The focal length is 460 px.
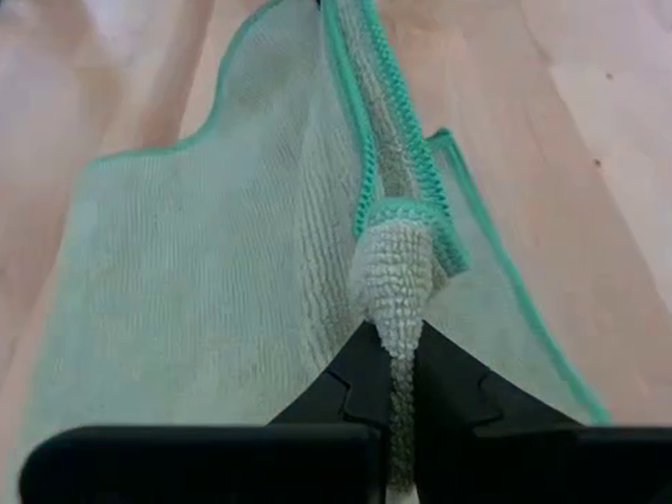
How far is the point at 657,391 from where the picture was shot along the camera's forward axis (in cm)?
16.4

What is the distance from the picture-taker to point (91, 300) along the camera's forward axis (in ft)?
0.634

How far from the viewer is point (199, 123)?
258 mm

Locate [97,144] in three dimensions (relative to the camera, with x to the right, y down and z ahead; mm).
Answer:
(-131, -59, 252)

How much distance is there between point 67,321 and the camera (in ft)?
0.619

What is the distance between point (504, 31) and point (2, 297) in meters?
0.321

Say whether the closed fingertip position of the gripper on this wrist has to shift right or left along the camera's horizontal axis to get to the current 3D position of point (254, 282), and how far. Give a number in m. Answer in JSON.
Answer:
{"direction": "left", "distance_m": 0.047}

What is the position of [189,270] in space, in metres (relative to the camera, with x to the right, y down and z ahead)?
(-0.064, 0.008, 0.200)

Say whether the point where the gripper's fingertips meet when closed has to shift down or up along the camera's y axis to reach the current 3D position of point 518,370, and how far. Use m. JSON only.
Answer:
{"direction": "down", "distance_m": 0.025}

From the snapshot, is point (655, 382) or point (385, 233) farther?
point (655, 382)

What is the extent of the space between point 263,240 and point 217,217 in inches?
1.10

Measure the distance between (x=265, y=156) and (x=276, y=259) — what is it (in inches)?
2.56

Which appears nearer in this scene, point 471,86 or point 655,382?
point 655,382

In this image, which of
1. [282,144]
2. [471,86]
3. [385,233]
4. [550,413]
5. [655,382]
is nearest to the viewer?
[550,413]

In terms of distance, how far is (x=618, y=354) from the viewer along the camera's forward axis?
17.2 centimetres

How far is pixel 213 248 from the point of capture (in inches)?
8.10

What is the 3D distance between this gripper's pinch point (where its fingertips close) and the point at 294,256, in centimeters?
9.4

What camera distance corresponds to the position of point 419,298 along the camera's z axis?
9.5 cm

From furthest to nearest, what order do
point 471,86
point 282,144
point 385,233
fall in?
1. point 471,86
2. point 282,144
3. point 385,233

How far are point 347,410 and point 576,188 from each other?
8.01 inches

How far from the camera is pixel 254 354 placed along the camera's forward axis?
0.575 feet

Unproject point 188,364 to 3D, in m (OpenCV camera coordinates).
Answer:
(-0.057, 0.043, 0.175)

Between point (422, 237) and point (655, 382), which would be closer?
point (422, 237)

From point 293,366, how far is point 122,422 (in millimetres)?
65

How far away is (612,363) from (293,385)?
122mm

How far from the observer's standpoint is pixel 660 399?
162mm

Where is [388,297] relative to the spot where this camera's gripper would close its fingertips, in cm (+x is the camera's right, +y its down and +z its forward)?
(-0.2, -0.9, -1.5)
